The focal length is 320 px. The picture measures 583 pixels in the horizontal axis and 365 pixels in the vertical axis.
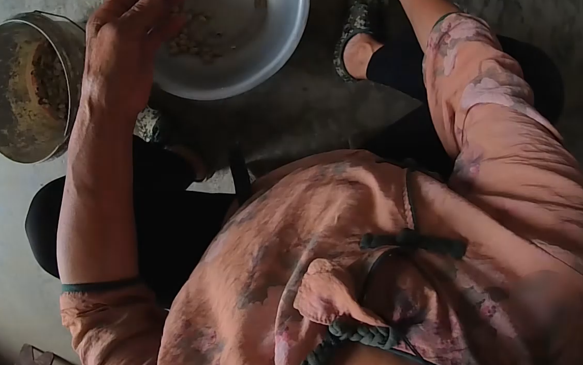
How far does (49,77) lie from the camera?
1.734 feet

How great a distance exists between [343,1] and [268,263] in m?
0.594

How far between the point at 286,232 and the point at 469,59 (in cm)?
25.3

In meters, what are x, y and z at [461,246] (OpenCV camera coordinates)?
(0.118, 0.048, 0.196)

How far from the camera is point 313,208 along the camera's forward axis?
269 mm

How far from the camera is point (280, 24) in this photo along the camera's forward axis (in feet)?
1.805

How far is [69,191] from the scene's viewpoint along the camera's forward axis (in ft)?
0.739

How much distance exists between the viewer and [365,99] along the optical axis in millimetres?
729

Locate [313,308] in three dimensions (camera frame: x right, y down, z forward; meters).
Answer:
(0.014, 0.078, 0.185)

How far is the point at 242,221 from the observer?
0.957 feet

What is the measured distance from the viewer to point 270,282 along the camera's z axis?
23.4cm

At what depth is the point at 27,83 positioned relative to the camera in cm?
51.2

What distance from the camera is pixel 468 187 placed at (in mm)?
251

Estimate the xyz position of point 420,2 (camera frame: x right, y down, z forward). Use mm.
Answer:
(175, -231, 347)

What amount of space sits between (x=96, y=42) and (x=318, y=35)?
1.777ft
